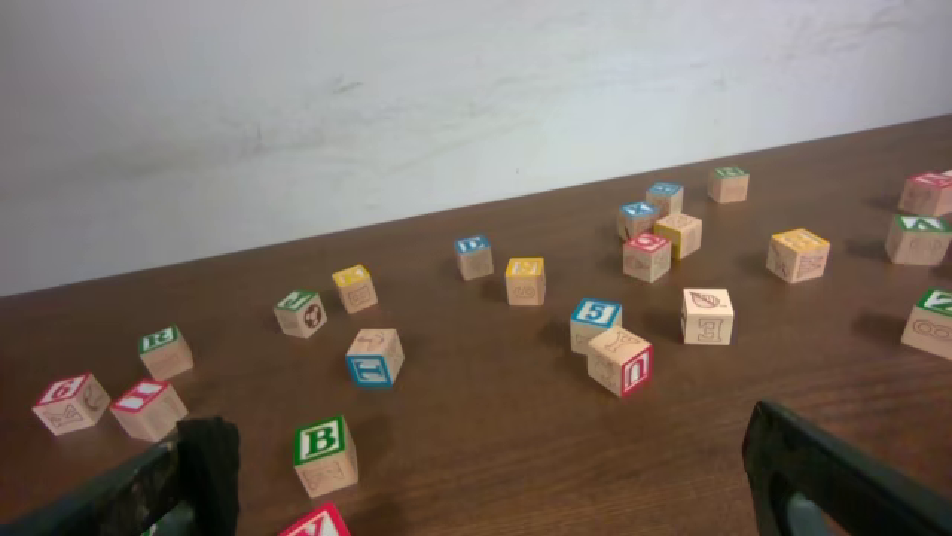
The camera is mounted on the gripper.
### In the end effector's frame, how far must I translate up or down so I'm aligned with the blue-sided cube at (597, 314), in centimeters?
It's 11.1 centimeters down in the gripper's frame.

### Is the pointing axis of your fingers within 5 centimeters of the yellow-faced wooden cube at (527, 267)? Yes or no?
no

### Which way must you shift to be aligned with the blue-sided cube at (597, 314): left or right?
Easy: right.

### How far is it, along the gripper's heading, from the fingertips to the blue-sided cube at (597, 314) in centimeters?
Something like 22.9 centimeters.

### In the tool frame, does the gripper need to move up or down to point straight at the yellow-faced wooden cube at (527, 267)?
You'd move down.

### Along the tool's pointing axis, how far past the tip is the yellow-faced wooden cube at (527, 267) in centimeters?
30.6 centimeters along the approach axis.

